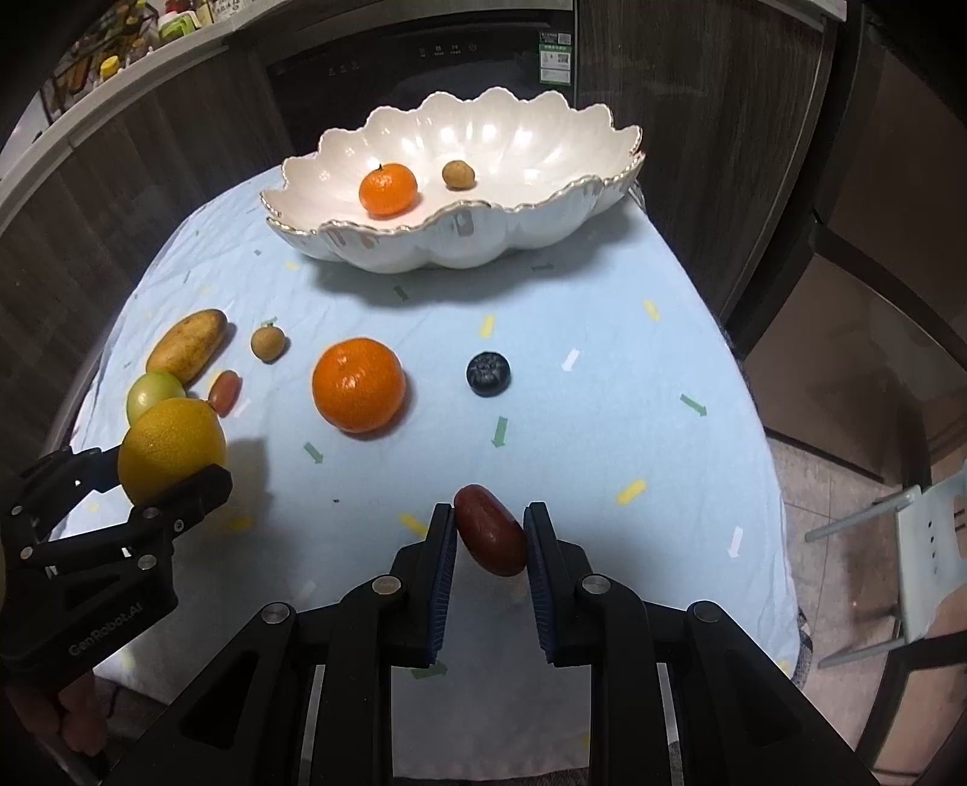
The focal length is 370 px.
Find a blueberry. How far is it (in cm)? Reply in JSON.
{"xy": [488, 372], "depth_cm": 17.3}
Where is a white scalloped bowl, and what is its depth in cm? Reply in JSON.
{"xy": [552, 165], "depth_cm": 26.9}
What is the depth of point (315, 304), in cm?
22.7
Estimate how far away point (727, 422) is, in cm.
15.8
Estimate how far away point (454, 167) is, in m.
0.249
